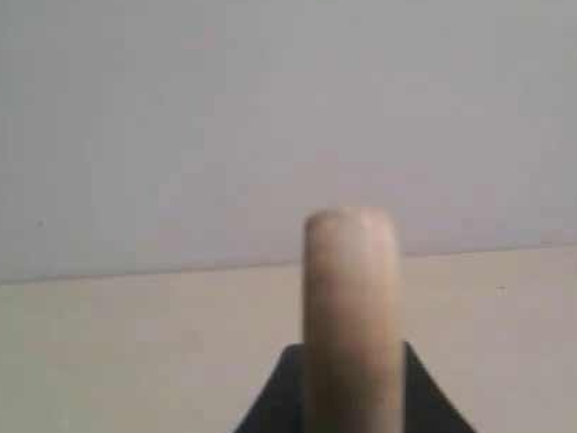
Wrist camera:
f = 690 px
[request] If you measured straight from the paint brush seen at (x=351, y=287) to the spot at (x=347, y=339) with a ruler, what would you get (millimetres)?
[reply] 6 mm.
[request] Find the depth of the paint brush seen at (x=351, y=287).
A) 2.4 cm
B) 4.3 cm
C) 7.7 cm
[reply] C
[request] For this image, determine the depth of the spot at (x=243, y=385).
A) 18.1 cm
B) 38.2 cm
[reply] B
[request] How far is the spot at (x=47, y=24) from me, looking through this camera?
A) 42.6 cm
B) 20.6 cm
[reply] A
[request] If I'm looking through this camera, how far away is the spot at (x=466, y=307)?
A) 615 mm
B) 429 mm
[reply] B
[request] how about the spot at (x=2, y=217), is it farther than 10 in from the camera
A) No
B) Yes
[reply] B
